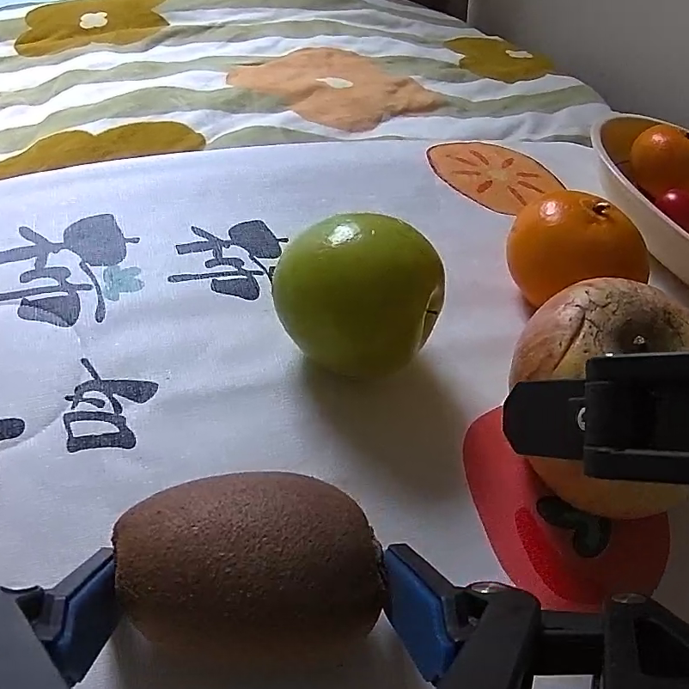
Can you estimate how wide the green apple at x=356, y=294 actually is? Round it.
The real-world width of the green apple at x=356, y=294 is close to 0.05 meters.

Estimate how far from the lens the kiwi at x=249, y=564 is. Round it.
The camera sees the kiwi at x=249, y=564 at a depth of 0.13 meters.

